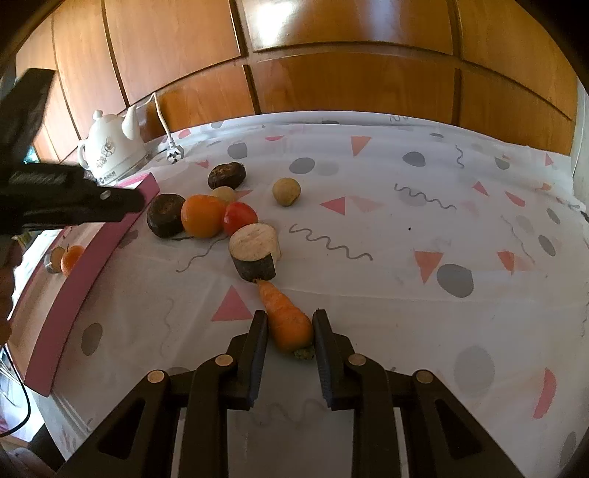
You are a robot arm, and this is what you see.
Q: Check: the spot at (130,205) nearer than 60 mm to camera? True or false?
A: false
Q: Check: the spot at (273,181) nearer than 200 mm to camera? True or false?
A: false
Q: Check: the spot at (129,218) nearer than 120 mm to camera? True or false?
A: false
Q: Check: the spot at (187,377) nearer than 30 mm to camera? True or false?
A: false
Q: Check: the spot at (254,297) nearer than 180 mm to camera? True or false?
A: true
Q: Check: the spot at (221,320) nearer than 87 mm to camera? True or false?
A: false
